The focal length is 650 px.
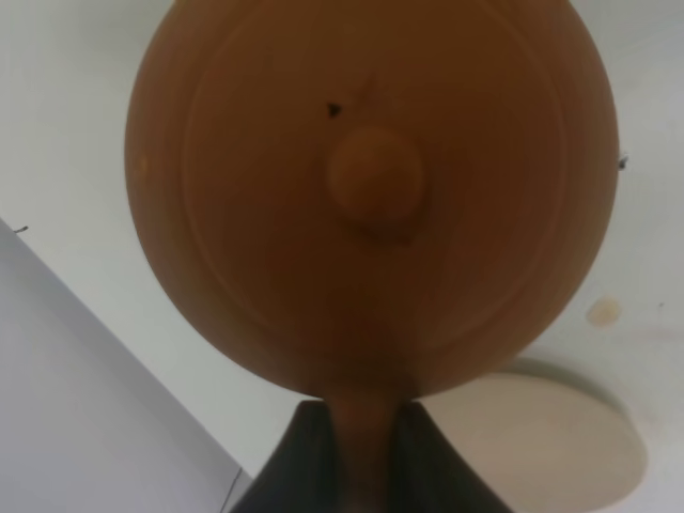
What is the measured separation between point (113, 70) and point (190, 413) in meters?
0.181

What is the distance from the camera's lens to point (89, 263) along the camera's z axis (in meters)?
0.292

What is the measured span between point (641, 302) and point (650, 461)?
8.9cm

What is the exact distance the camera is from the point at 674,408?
258 millimetres

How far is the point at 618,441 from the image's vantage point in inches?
10.45

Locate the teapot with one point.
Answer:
(369,192)

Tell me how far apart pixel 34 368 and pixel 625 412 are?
261 millimetres

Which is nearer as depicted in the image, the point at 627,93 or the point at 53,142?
the point at 627,93

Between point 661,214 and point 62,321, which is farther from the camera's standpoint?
point 62,321

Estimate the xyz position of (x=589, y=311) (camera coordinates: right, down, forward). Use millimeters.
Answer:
(90, 20, 235)

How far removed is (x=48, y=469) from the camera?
313 mm

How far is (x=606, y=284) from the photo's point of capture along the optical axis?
227mm

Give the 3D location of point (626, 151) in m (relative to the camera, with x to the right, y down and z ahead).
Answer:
(0.087, -0.031, 0.199)

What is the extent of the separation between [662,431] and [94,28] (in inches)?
10.41

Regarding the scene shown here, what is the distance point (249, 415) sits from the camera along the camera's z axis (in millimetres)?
332

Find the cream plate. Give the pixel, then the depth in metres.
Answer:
(545, 438), 0.273 metres

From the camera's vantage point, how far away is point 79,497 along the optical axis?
0.320 metres

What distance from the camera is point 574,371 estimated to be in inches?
9.98
